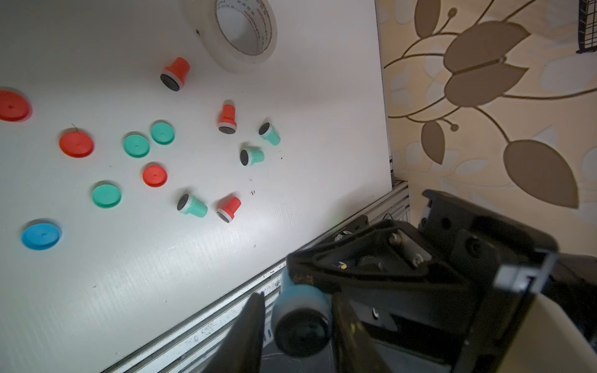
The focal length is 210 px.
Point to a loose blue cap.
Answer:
[40, 233]

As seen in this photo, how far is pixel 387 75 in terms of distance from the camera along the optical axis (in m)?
0.60

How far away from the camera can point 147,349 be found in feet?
0.93

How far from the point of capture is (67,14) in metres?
0.22

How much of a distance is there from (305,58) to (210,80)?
0.600ft

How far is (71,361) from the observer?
24.2 centimetres

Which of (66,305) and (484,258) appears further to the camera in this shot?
(66,305)

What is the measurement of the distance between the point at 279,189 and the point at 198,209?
0.464ft

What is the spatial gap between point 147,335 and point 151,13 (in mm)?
391

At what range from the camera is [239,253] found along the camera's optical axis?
0.35m

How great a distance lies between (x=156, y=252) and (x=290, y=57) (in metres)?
0.36

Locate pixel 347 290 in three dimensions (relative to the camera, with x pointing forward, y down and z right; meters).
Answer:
(0.098, 0.046, 0.023)

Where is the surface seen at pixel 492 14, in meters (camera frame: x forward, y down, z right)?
(0.406, -0.314, 0.381)

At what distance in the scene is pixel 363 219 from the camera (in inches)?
20.41

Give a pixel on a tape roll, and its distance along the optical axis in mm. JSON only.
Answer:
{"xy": [245, 32], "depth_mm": 320}

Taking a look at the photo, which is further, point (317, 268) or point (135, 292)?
point (135, 292)

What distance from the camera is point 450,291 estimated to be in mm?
97

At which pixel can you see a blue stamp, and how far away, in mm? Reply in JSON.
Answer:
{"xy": [302, 329], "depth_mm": 90}

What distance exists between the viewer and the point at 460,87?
0.48 m

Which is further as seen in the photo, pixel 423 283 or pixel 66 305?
pixel 66 305
